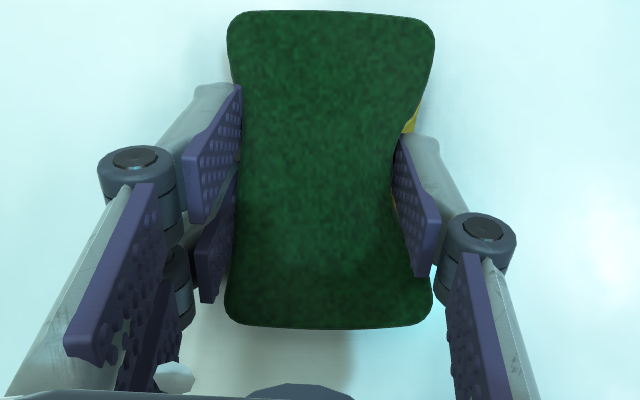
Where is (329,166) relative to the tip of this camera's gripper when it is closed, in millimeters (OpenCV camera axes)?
(4, -5, 2)

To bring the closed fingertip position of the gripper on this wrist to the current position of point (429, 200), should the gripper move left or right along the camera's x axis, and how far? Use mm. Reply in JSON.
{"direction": "right", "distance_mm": 28}

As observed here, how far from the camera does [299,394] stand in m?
0.026

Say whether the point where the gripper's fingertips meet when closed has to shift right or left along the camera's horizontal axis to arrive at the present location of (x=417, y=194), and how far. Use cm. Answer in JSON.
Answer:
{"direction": "right", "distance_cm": 2.5}

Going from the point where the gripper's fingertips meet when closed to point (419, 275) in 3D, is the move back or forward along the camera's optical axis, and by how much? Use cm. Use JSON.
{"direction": "back", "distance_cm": 2.1}

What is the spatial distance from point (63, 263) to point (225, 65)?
94mm

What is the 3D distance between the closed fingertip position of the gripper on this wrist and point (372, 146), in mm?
20

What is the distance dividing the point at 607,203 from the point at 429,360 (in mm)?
88

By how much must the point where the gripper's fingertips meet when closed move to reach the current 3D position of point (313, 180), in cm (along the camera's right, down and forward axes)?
(-0.1, 0.0, 0.2)

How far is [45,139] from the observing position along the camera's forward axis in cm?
16.6

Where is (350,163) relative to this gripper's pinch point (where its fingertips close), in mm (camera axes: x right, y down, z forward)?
(10, -5, 2)

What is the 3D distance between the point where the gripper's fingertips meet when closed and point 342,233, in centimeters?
1.7

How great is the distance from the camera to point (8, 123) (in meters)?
0.166

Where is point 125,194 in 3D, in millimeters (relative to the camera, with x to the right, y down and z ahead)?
(-36, -1, 83)

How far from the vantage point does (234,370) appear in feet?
0.538

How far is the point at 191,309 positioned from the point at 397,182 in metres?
0.068

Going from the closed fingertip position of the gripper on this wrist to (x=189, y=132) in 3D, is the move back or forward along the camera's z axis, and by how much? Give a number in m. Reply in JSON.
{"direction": "back", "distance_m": 0.029}

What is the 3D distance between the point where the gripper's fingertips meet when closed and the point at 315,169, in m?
0.004

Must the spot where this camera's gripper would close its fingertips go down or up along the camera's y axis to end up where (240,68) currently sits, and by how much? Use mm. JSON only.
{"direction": "up", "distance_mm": 34}

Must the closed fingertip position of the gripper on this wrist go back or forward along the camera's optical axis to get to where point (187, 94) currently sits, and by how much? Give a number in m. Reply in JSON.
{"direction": "forward", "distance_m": 0.035}
